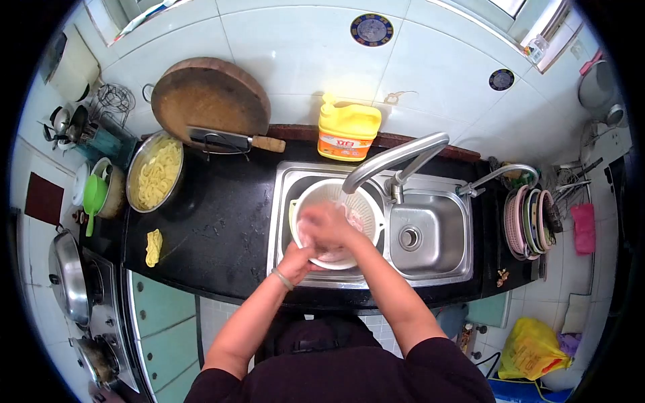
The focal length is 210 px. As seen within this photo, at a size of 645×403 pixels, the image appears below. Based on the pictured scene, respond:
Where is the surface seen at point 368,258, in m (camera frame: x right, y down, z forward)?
(0.082, 0.105, 0.370)

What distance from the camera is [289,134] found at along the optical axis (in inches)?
23.94

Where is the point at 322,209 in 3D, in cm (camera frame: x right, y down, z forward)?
(-0.3, 1.7, 43.3)

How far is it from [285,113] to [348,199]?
0.303m

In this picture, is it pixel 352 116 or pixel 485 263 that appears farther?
pixel 485 263

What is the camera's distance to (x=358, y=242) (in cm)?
38.4

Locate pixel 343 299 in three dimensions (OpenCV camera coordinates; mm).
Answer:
(56, 279, 544)

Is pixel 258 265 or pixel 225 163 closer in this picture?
pixel 258 265

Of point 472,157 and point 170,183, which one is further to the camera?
point 472,157

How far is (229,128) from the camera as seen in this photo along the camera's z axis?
48.5 cm

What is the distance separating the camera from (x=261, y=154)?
24.41 inches

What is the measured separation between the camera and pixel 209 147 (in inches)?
21.85

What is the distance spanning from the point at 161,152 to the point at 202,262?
42.7 centimetres

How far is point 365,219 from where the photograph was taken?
526mm

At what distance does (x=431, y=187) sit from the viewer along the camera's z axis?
642 mm

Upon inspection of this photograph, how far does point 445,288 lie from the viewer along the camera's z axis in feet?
1.806

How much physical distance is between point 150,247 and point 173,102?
477mm

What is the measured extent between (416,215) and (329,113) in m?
0.563

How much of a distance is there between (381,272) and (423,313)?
0.116 metres

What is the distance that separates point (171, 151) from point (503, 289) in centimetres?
136.2

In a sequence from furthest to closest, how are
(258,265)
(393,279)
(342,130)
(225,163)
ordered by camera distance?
(225,163) > (258,265) > (342,130) > (393,279)

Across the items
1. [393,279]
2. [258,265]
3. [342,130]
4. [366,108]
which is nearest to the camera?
[393,279]

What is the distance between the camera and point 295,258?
399 millimetres
